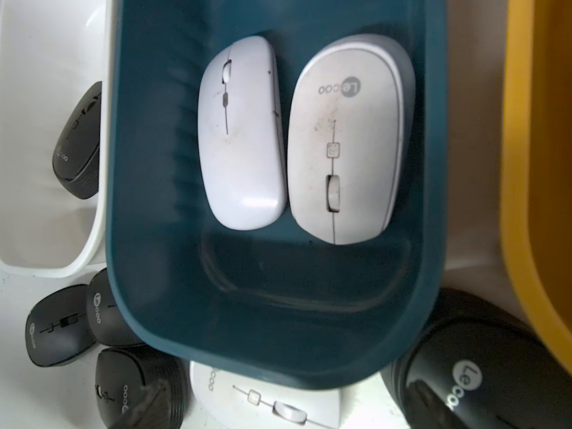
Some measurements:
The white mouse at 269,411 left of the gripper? yes
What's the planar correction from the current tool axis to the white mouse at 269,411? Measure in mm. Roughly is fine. Go 10 mm left and 65 mm down.
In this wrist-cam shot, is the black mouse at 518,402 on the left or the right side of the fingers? My answer: right.
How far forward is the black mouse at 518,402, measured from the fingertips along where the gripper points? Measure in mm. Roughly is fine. It's 8 mm.
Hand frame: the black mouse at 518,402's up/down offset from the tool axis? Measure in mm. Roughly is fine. Roughly 13 mm down.
